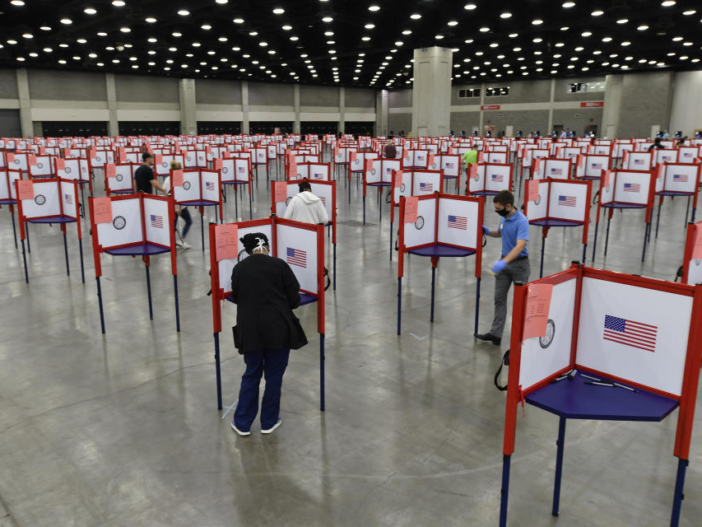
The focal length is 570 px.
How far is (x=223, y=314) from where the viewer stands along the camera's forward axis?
8222mm

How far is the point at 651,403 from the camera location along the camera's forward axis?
3378 millimetres

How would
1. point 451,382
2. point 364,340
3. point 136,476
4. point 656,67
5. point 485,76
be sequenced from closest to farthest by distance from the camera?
point 136,476
point 451,382
point 364,340
point 656,67
point 485,76

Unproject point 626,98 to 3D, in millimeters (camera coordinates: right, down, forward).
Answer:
(22679, -13570, 46090)

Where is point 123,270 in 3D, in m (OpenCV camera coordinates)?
(-4.21, 0.13, 10.64)

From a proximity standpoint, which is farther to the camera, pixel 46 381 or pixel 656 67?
pixel 656 67

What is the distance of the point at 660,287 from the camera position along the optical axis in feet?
10.7

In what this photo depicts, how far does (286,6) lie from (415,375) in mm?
17117

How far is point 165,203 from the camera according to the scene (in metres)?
7.51

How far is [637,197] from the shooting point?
1137 cm

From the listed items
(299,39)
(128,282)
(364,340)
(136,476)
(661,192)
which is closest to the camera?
(136,476)

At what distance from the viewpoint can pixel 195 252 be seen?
39.2 ft

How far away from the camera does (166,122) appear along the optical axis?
168ft

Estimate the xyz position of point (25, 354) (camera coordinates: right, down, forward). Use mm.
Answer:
(-3867, 1083, 6855)

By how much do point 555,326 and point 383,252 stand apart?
8594 mm

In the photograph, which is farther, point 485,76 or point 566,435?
point 485,76

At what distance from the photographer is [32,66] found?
135 feet

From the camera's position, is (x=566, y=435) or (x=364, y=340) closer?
(x=566, y=435)

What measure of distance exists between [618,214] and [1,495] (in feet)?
53.5

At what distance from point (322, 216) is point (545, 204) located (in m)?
4.25

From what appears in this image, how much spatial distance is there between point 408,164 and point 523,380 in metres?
17.8

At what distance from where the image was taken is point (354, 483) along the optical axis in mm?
4341

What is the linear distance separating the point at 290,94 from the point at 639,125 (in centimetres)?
3288
